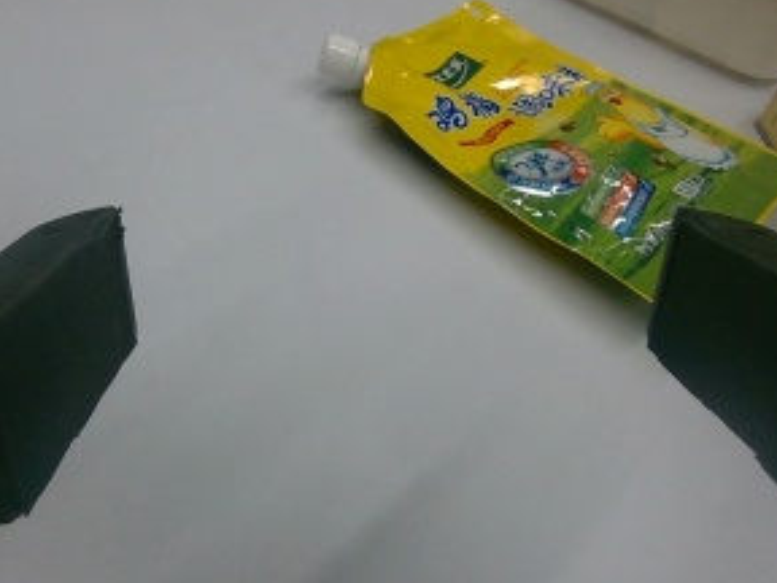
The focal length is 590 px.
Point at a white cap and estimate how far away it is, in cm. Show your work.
Position in the image: (343, 66)
Edges: (336, 85), (351, 39)
Size in pixels = √((351 − 336)² + (85 − 39)²) = 48 px
Real size ≈ 2.2 cm
Depth = focal length × real size / size in pixels = 590 × 2.2 / 48 = 27.0 cm
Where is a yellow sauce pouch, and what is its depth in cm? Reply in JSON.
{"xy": [562, 141], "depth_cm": 25.7}
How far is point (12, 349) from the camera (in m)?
0.064
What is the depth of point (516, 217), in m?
0.245
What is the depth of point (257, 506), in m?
0.152
